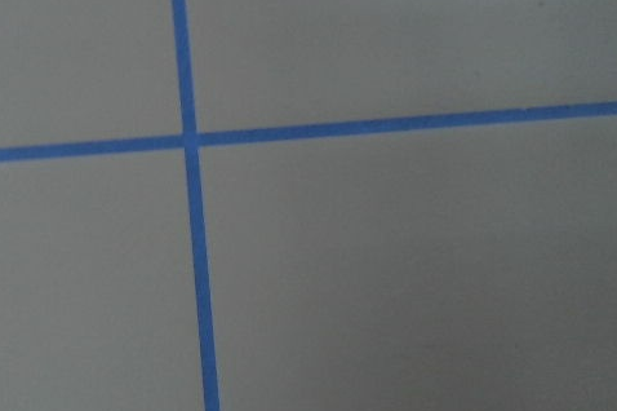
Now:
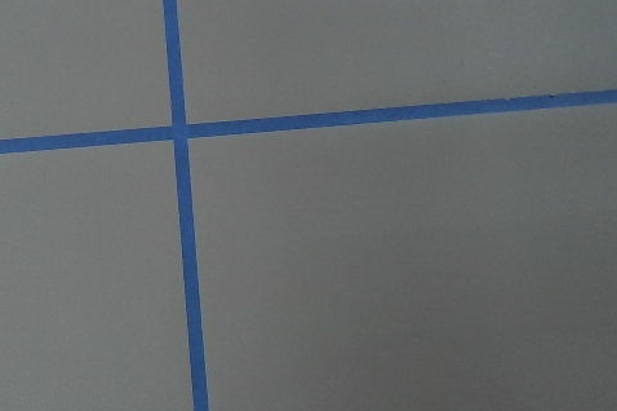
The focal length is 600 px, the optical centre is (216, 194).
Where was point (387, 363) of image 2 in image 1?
[399, 374]
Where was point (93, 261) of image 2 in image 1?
[103, 271]
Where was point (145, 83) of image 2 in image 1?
[155, 91]
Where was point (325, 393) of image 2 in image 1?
[337, 404]
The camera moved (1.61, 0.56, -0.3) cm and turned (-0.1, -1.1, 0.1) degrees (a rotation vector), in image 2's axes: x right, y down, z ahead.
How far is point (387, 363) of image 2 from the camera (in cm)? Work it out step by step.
Same point in image 1: (399, 374)
Lens distortion: small
Without the rotation = (399, 374) rotated by (0.1, 1.1, -0.1) degrees = (412, 374)
Parallax in x = 412 - 387 = 25 px
Pixels from centre = 412 - 216 = 196 px
Depth = (focal length * move right - pixels from centre * move ahead) / parallax = (600 * 1.61 - 196 * (-0.3)) / 25 = (966 - (-58.8)) / 25 = 1024.8 / 25 = 41.0 cm
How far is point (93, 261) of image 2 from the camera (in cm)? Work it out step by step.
Same point in image 1: (103, 271)
Lens distortion: small
Without the rotation = (103, 271) rotated by (0.1, 1.1, -0.1) degrees = (115, 270)
Parallax in x = 115 - 93 = 22 px
Pixels from centre = 115 - 216 = -101 px
Depth = (focal length * move right - pixels from centre * move ahead) / parallax = (600 * 1.61 - (-101) * (-0.3)) / 22 = (966 - 30.3) / 22 = 935.7 / 22 = 42.5 cm
